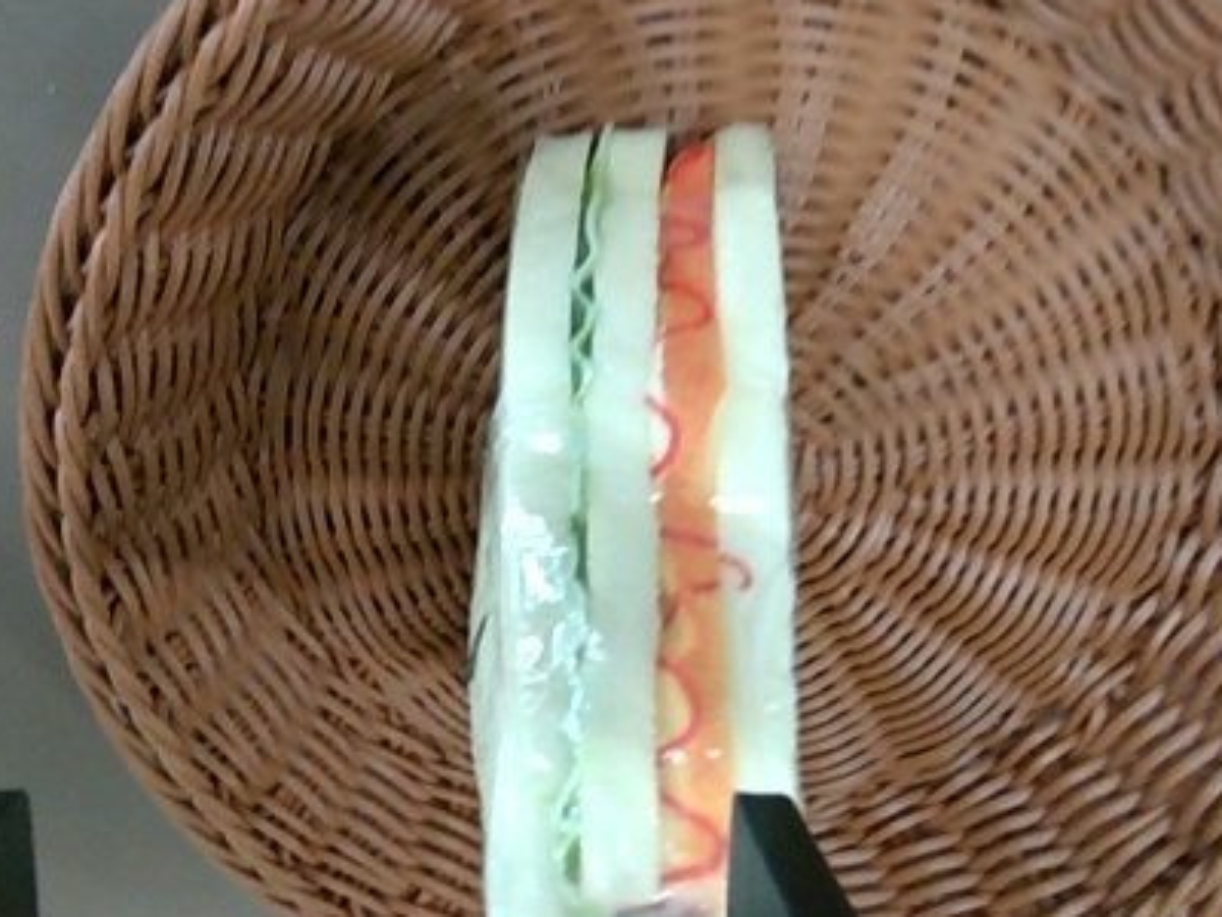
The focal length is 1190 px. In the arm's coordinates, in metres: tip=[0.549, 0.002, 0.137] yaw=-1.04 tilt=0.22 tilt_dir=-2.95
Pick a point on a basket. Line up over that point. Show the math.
Basket: pixel (1092, 65)
Spot straight below the gripper: (462, 462)
Offset right in the image ≈ 0.127 m
Offset up in the image ≈ 0.089 m
Image right, in the arm's axes = (cos(yaw), sin(yaw)) = (cos(-1.04), sin(-1.04)) = (0.506, -0.862)
Image up, in the arm's axes = (-sin(yaw), cos(yaw)) = (0.862, 0.506)
Move = offset right × image right + offset up × image up = 0.127 × (0.506, -0.862) + 0.089 × (0.862, 0.506) = (0.141, -0.064) m
Goal = tip + move = (0.549, 0.002) + (0.141, -0.064) = (0.690, -0.062) m
Length of the move = √(0.141² + (-0.064)²) = 0.155 m
Lined up before the move (within 0.02 m)? 0.155 ≥ 0.02, so no
